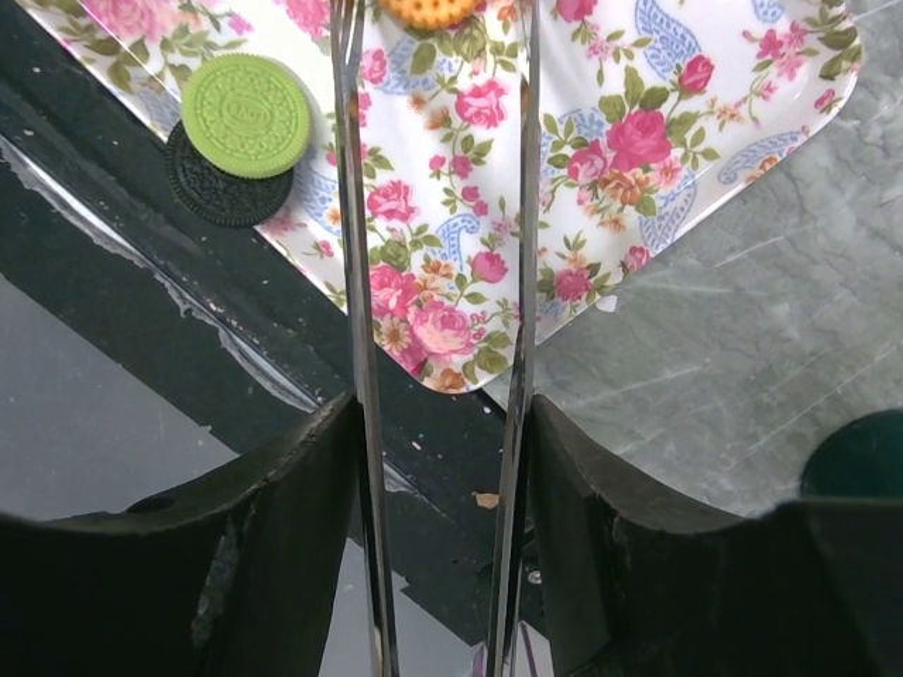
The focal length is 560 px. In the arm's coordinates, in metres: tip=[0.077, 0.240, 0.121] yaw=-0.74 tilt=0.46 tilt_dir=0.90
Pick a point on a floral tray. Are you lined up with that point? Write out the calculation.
Floral tray: pixel (675, 99)
Where the gripper would land: (462, 279)
Gap right in the image ≈ 0.083 m
Gap up in the image ≈ 0.075 m
Image right, in the arm's axes = (cos(yaw), sin(yaw)) = (cos(-0.74), sin(-0.74)) = (0.738, -0.674)
Image up, in the arm's axes = (-sin(yaw), cos(yaw)) = (0.674, 0.738)
Move = gap right × image right + gap up × image up = 0.083 × (0.738, -0.674) + 0.075 × (0.674, 0.738) = (0.112, -0.001) m
Goal = tip + move = (0.077, 0.240) + (0.112, -0.001) = (0.189, 0.239) m
Length of the move = √(0.112² + (-0.001)²) = 0.112 m
Lined up (within 0.02 m)? 0.112 ≥ 0.02, so no
